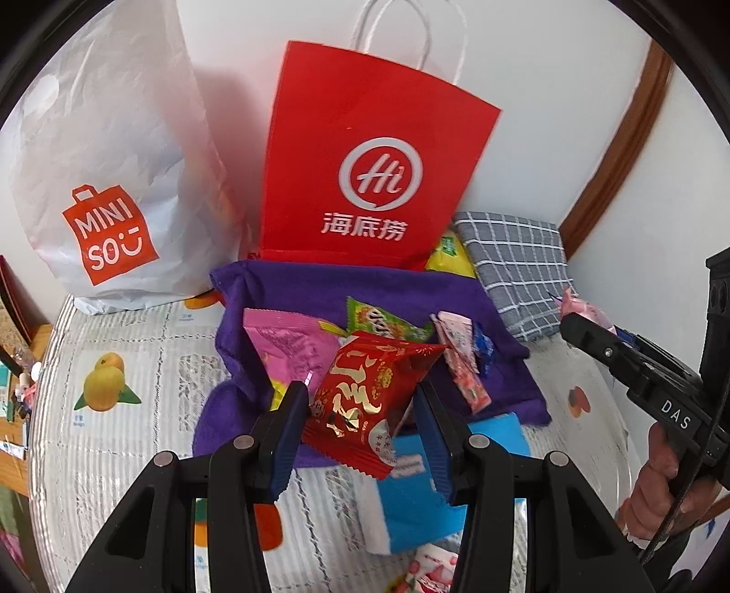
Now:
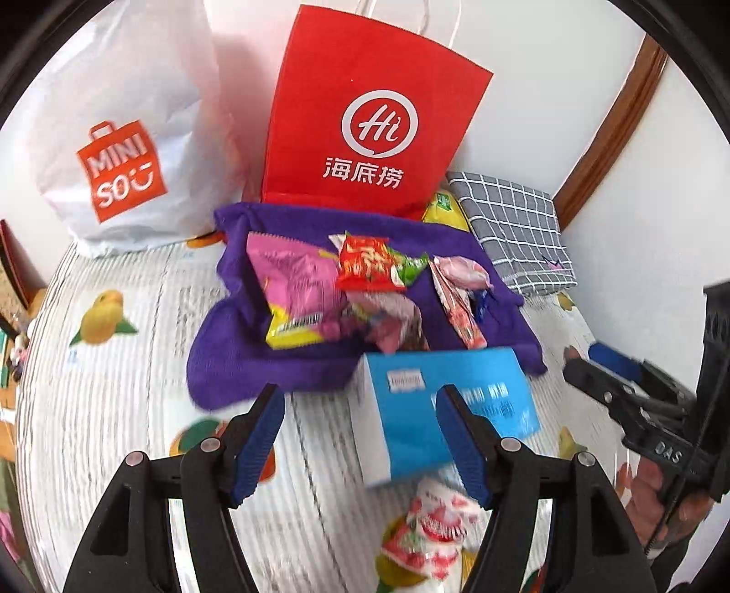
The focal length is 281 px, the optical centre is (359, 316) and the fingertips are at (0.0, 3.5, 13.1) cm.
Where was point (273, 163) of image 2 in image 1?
[268, 219]
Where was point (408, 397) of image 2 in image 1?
[409, 479]
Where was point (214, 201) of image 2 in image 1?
[209, 261]
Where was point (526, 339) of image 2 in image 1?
[530, 392]
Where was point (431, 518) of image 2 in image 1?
[429, 578]
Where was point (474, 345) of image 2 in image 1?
[478, 405]
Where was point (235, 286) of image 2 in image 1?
[234, 368]
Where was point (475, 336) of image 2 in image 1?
[480, 396]
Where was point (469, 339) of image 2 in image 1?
[473, 399]
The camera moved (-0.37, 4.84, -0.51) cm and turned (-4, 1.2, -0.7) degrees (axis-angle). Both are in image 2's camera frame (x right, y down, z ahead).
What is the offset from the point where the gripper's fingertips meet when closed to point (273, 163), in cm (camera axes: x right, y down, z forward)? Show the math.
Same point in image 1: (268, 219)
Lens distortion: too large to triangulate
Depth: about 26.3 cm
Right of the camera: about -9.4 cm
Down from the camera: about -16.8 cm
From the fingertips = (right, down, depth) - fingertips = (-9.4, -16.8, 26.3) - (0.0, 3.5, 13.1) = (-9.4, -20.3, 13.2) cm
Would the fingertips close on that exact spot? no
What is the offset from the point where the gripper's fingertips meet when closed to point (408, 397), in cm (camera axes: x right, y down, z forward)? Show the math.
Same point in image 1: (409, 479)
Lens distortion: too large to triangulate
Depth: about 18.0 cm
Right of the camera: about 3.3 cm
Down from the camera: about 5.3 cm
From the fingertips = (right, down, depth) - fingertips = (3.3, 5.3, 18.0) - (0.0, 3.5, 13.1) = (3.3, 1.8, 4.9) cm
Would the fingertips close on that exact spot? no
